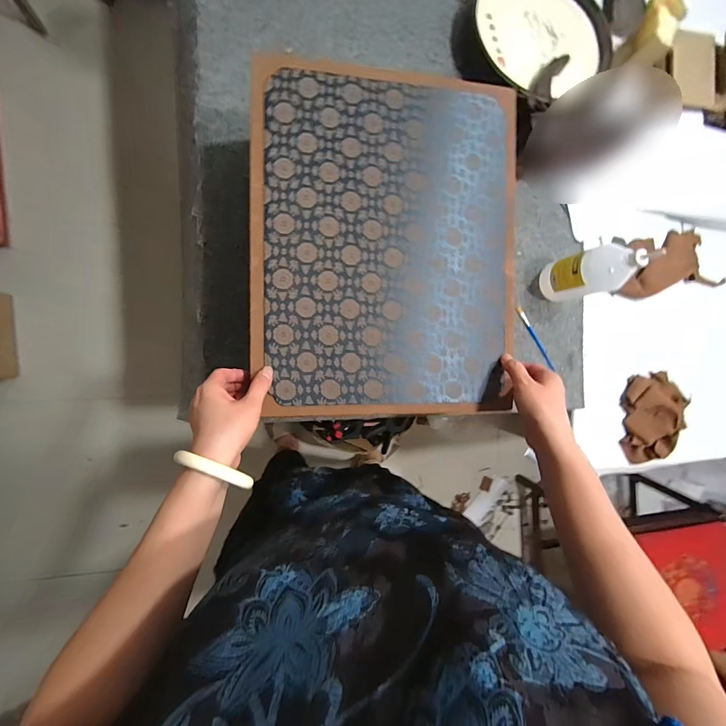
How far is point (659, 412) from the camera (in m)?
0.722
